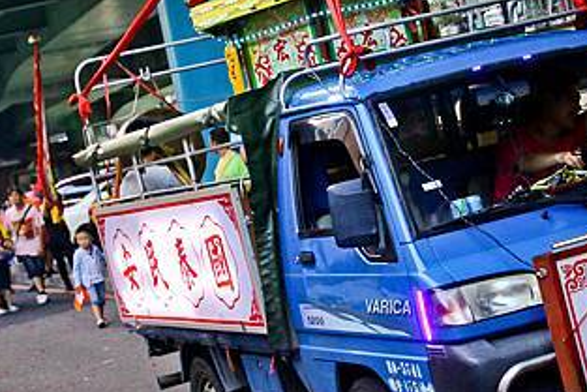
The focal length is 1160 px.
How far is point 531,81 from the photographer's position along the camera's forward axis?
5.71 metres

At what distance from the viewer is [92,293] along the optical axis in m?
15.4

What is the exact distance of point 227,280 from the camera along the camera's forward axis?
21.3 feet

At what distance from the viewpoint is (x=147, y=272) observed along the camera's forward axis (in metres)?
7.61

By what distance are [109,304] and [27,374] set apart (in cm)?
502

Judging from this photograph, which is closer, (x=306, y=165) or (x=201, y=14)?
(x=306, y=165)

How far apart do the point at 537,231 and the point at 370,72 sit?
1.25m

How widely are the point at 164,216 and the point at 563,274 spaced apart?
322 centimetres

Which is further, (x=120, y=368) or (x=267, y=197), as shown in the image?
(x=120, y=368)

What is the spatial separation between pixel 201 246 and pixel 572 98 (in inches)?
89.1

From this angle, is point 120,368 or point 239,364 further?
point 120,368

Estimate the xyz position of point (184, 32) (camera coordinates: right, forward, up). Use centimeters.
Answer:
(-146, 1549, 219)

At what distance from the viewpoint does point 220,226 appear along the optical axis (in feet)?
21.2

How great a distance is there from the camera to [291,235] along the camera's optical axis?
5928 millimetres

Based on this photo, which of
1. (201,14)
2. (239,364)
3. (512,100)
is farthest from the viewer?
(201,14)

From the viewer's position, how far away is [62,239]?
21416mm

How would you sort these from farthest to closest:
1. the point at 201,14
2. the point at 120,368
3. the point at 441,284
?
the point at 120,368
the point at 201,14
the point at 441,284

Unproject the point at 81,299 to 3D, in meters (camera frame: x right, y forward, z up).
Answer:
(-3.05, 16.70, -1.49)

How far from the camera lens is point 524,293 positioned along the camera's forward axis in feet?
15.5

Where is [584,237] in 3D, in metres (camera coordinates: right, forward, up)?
(1.17, 4.74, -0.16)

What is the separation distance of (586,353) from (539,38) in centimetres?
187

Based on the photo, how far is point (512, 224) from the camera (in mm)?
5007

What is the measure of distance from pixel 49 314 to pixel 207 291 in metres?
12.5
